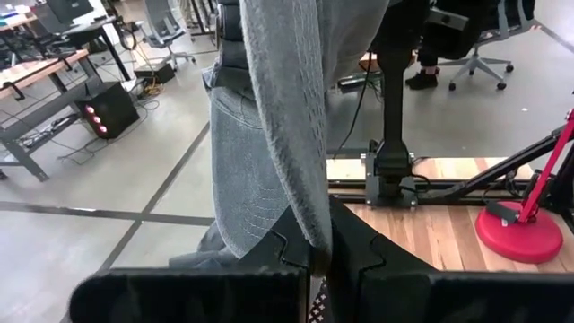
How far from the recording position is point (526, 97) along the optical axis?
7.923 feet

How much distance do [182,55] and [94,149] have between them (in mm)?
2135

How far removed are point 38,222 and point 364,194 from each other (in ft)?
8.928

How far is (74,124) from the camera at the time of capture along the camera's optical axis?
3.322 metres

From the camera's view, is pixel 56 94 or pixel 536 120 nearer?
pixel 536 120

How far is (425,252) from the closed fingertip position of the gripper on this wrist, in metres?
0.633

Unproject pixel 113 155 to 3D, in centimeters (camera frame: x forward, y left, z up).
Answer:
(290.3, 176.7, 8.3)

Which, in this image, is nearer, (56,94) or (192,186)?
(192,186)

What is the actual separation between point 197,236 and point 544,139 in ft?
5.896

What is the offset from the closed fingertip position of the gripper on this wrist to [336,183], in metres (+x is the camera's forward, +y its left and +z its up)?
(0.738, -0.129, -0.038)

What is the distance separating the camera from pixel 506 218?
0.623 metres

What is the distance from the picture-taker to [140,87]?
375.7 cm

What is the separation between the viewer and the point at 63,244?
2.066 meters

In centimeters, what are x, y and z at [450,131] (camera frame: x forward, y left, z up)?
(226.5, -127.0, 25.5)

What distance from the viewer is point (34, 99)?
2.744 meters

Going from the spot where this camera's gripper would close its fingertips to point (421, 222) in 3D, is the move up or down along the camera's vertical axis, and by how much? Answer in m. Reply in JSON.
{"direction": "down", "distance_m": 0.122}

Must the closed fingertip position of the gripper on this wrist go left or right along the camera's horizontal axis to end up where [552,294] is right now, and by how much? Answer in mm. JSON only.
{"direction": "right", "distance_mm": 22}

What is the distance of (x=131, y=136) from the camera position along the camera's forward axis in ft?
10.353

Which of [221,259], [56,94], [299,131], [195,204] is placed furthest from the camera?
[56,94]

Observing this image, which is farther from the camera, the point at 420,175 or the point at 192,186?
the point at 192,186

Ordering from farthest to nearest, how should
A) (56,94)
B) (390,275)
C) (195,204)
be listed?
1. (56,94)
2. (195,204)
3. (390,275)

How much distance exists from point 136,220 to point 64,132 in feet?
6.630

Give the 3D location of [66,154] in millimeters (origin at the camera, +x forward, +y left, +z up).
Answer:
(3060, 2366, 97)

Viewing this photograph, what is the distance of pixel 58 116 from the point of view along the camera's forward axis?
10.122 feet

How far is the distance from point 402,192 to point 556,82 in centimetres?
279.6

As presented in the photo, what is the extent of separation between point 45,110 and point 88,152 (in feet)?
1.787

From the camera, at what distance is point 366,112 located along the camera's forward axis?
264.4 centimetres
